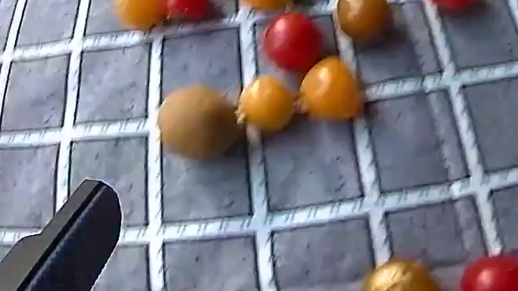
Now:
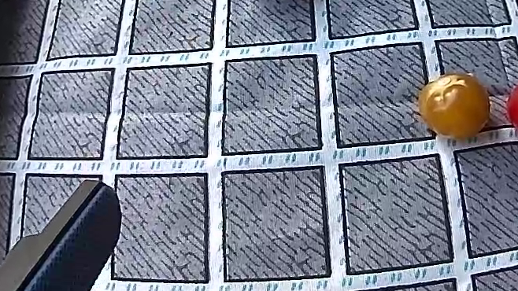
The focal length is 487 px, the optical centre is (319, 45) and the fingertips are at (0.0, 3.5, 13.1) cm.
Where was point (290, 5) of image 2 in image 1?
[225, 174]
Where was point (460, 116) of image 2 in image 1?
out of view
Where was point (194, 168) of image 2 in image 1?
out of view
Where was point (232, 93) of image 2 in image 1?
[172, 276]
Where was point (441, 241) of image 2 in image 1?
out of view
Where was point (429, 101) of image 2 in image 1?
out of view
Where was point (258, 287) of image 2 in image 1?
out of view
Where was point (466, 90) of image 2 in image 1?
[413, 285]
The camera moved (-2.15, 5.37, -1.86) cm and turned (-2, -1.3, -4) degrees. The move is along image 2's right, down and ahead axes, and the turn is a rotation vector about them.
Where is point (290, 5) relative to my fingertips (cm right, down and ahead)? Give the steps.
In image 1: (225, 174)
Lens distortion: small
Corrected for the turn = (225, 174) rotated by (2, 1.3, 4) degrees = (229, 149)
Shift in y = 149 − 5 = 144 px
Pixels from centre = 149 − 45 = 104 px
Depth = (focal length × move down − pixels from centre × move ahead) ÷ shift = (487 × 5.37 − 104 × (-1.86)) ÷ 144 = (2615.19 − (-193.44)) ÷ 144 = 2808.63 ÷ 144 = 19.5 cm
Right of the camera = (x − centre x) × depth ÷ focal length = (290 − 319) × 19.5 ÷ 487 = -1.2 cm
Down from the camera = (y − centre y) × depth ÷ focal length = (5 − 45) × 19.5 ÷ 487 = -1.6 cm
From the fingertips = (right, down, depth) − fingertips = (-1.2, -1.6, 19.5) − (0.0, 3.5, 13.1) = (-1.2, -5.1, 6.4) cm
Between the fingers? no
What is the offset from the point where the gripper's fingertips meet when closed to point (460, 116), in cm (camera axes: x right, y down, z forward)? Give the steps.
In image 1: out of view, so can't triangulate
Estimated depth ≈ 14.9 cm
Right of the camera ≈ 4.5 cm
Down from the camera ≈ 2.3 cm
From the fingertips = (right, down, depth) − fingertips = (4.5, 2.3, 14.9) − (0.0, 3.5, 13.1) = (4.5, -1.2, 1.8) cm
Between the fingers? no
